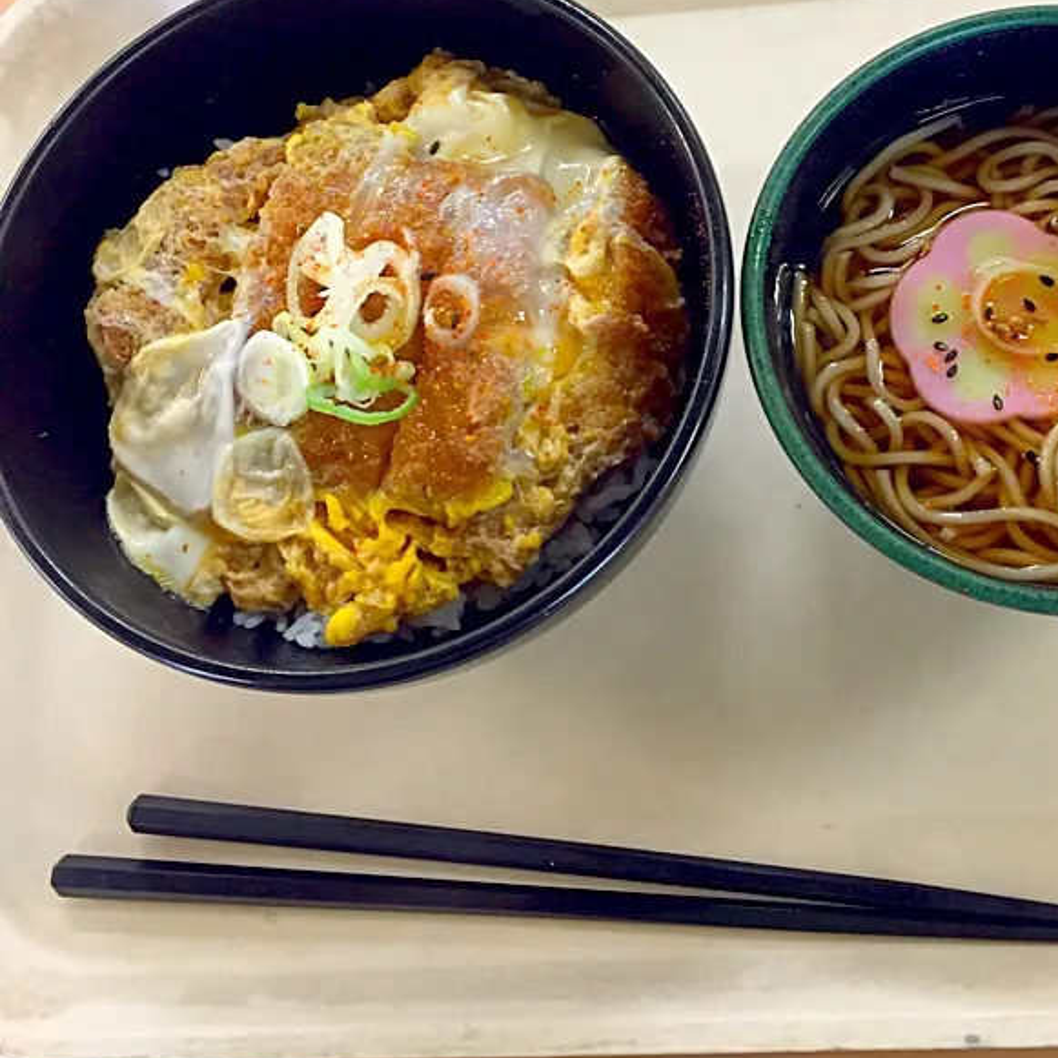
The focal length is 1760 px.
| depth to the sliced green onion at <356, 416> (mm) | 357 |
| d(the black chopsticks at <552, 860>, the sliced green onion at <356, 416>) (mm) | 100 |
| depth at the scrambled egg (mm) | 357 |
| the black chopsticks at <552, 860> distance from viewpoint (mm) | 363 |
